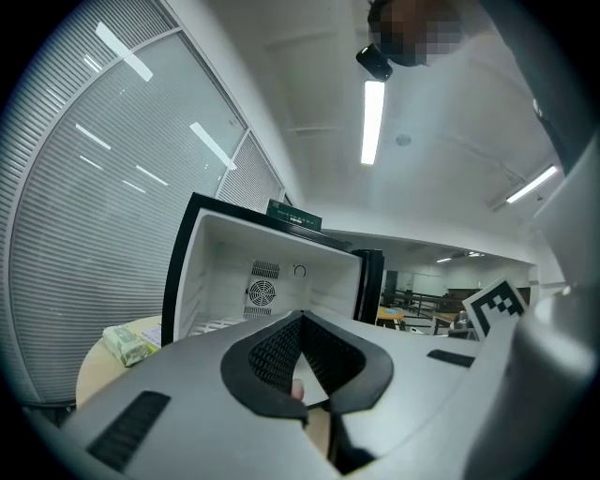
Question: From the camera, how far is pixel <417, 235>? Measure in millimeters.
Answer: It's 2254 millimeters away.

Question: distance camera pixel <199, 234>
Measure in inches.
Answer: Somewhere near 8.3 inches.

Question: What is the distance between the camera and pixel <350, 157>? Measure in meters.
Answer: Roughly 2.319 meters.

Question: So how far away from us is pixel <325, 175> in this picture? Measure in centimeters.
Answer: Depth: 295.5 centimeters.

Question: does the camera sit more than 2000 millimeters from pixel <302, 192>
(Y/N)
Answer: Y.

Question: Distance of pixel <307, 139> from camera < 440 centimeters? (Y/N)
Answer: Y.

